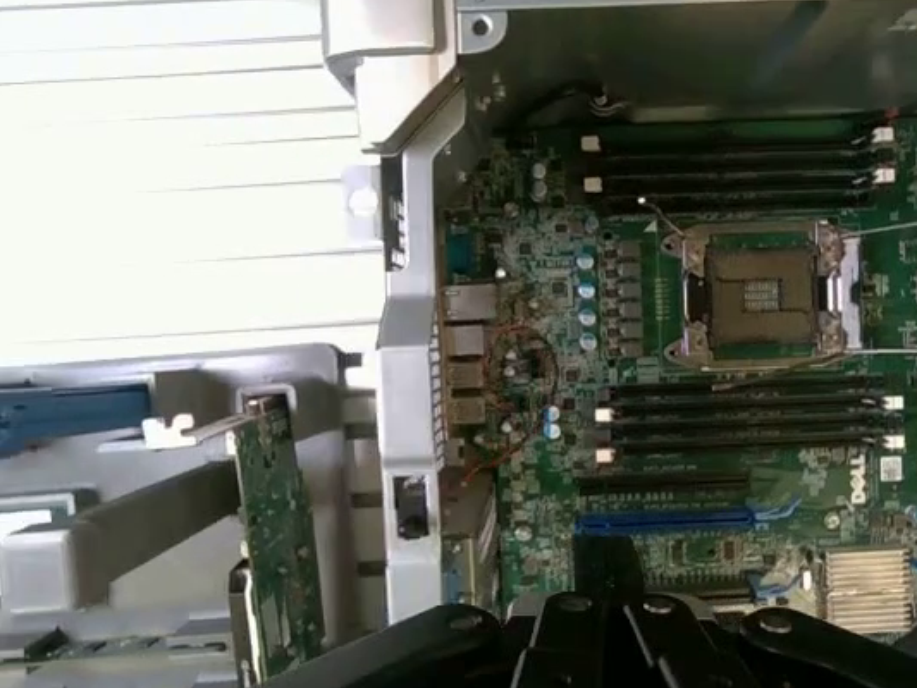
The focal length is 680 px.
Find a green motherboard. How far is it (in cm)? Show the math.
Position in the image: (709, 327)
Opposite edges: (731, 124), (738, 612)
Span in pixels = sqrt((738 - 731)**2 + (612 - 124)**2) = 488 px
True span ~ 26.2 cm
Distance = focal length * true span / span in pixels = 680 * 26.2 / 488 = 36.5 cm
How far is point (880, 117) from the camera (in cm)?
34.6
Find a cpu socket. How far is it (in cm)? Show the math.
Position in the image: (766, 284)
Opposite edges: (683, 298), (849, 291)
Span in pixels = sqrt((849 - 683)**2 + (298 - 291)**2) = 166 px
True span ~ 8.6 cm
Distance = focal length * true span / span in pixels = 680 * 8.6 / 166 = 35.2 cm
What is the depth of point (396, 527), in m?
0.210
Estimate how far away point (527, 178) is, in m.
0.359
